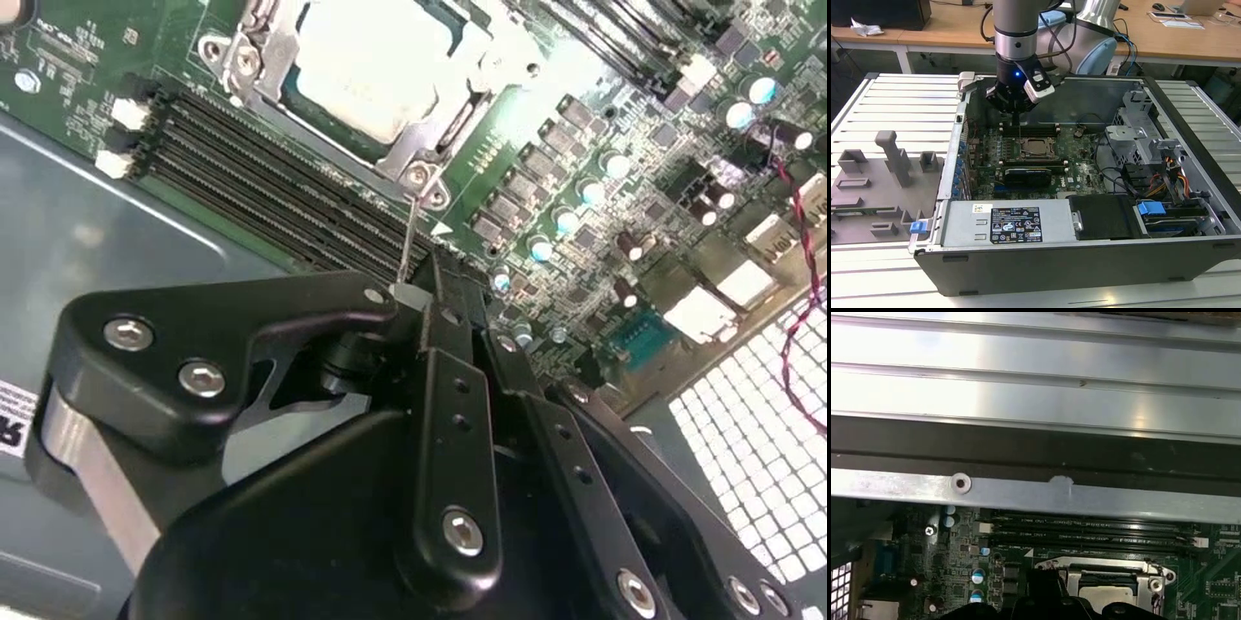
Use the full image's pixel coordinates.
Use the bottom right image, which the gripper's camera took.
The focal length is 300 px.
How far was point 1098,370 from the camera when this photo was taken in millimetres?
253

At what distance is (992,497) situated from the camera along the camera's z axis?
6.7cm

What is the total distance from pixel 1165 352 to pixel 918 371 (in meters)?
0.208

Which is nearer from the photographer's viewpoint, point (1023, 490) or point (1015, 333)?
point (1023, 490)

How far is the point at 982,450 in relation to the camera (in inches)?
2.62

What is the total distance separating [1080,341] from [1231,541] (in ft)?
0.639

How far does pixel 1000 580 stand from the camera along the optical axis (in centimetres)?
21.2

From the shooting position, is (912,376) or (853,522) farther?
(912,376)

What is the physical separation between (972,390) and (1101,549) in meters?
0.162

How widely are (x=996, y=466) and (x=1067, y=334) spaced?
0.217 metres

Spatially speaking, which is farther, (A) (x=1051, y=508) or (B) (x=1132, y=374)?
(B) (x=1132, y=374)

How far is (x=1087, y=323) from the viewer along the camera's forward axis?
251 millimetres

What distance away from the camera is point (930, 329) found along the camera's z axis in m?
0.242

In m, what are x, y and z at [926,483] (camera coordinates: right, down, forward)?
(-0.025, 0.004, 0.067)

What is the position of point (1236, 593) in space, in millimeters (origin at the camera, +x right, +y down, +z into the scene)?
(147, 94, 222)

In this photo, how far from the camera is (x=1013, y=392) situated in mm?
247

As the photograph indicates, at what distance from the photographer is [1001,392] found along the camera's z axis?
9.70 inches
